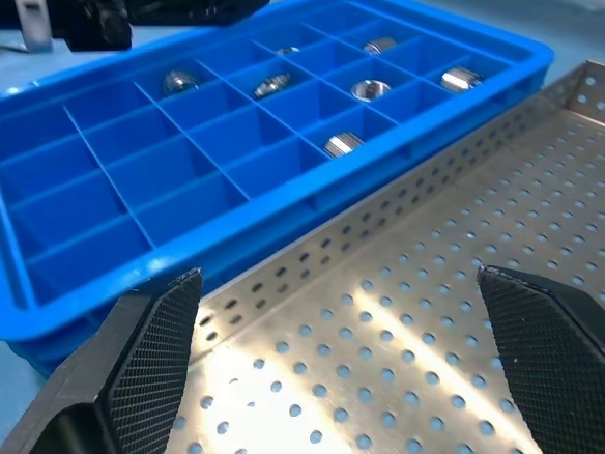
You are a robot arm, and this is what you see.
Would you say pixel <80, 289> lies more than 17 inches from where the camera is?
No

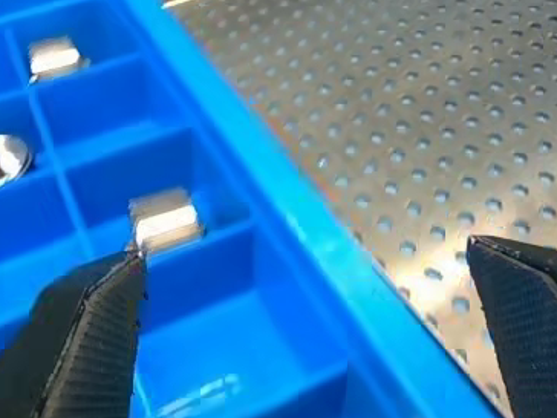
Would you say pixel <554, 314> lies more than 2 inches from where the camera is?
Yes

